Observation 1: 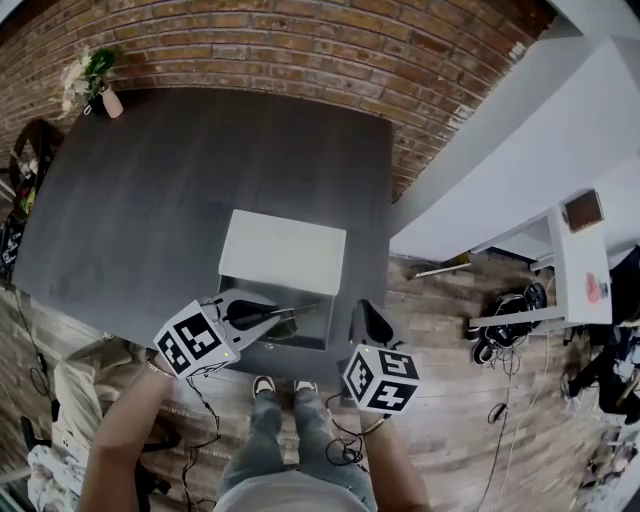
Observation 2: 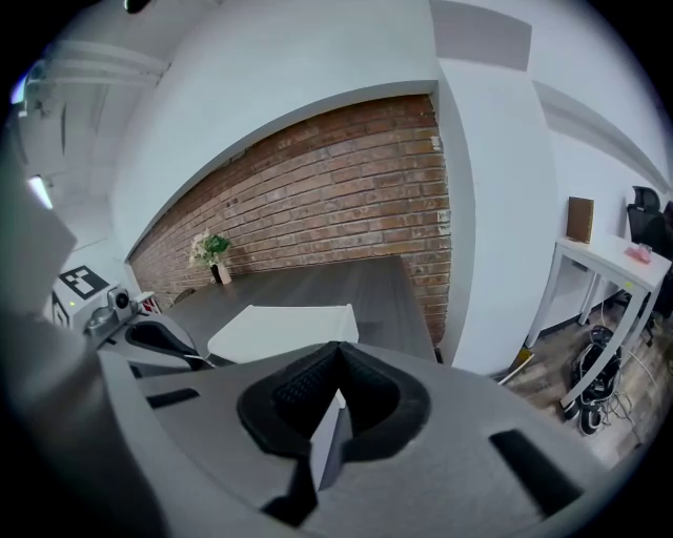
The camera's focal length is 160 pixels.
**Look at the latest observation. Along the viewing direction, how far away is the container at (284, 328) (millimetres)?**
254

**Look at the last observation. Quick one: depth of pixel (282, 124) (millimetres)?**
526

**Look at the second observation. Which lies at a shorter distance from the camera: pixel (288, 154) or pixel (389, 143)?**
pixel (389, 143)

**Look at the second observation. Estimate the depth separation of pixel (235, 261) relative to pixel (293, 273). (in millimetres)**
208

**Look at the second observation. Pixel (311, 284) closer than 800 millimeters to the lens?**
Yes

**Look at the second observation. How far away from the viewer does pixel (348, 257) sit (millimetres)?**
758

